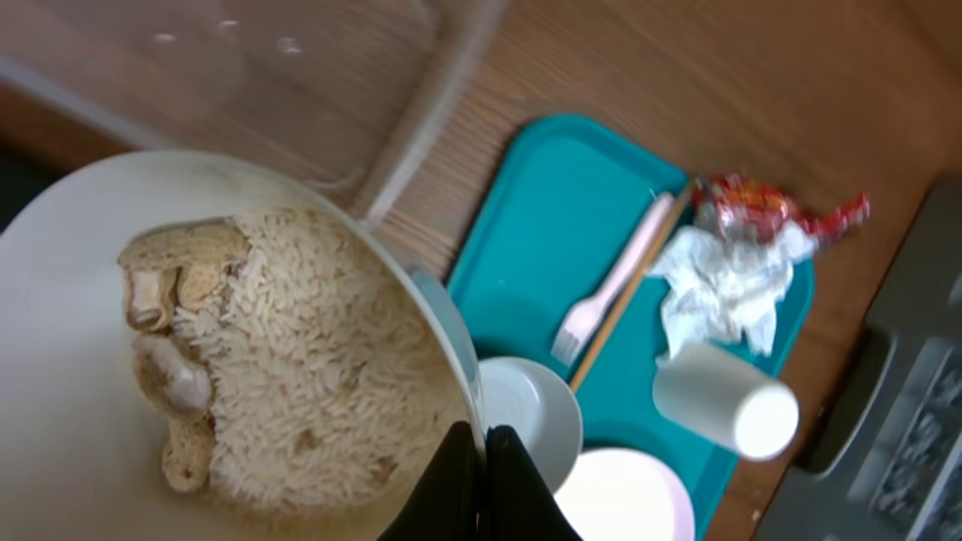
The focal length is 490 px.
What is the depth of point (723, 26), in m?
0.388
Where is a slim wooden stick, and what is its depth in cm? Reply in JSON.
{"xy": [672, 217], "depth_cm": 37.9}
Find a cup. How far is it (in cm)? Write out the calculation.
Position in the image: (716, 395)
Opposite edges: (708, 437), (746, 362)
Size in pixels = √((746 − 708)² + (437 − 362)²) = 84 px
Real size ≈ 6.2 cm
Depth = focal length × real size / size in pixels = 490 × 6.2 / 84 = 36.2 cm
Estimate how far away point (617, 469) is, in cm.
41.0
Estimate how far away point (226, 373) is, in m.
0.123
